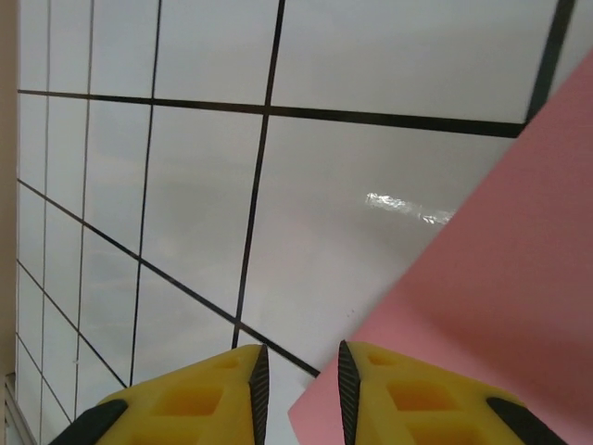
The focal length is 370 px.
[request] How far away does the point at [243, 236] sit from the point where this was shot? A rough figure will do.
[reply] ~0.17 metres
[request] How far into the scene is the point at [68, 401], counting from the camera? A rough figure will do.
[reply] ~0.35 metres
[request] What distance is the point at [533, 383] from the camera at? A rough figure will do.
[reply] ~0.10 metres
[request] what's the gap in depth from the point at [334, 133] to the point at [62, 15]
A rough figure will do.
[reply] ~0.17 metres
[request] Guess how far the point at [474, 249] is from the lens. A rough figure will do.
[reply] ~0.11 metres
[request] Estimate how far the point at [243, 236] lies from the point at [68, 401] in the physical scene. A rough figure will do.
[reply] ~0.31 metres
